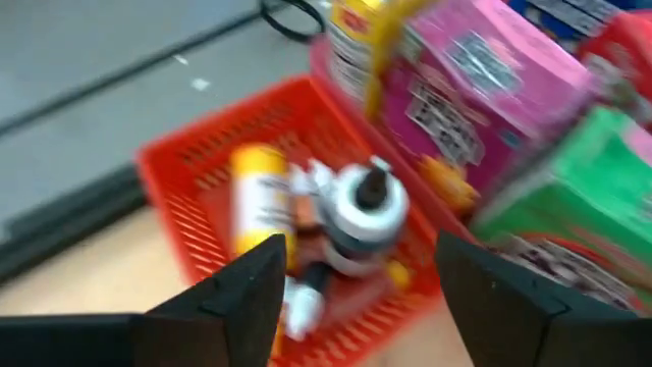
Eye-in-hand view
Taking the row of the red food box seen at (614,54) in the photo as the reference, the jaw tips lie below it.
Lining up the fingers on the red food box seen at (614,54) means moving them 0.111 metres to the right and 0.061 metres up.
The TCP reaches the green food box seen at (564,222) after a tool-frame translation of 0.073 metres to the right, 0.004 metres up and 0.007 metres forward.
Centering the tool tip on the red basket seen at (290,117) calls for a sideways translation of 0.036 metres to the left.
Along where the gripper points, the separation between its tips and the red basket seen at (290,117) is 0.124 metres.
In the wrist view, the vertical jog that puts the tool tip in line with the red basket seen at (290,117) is 0.024 metres up.
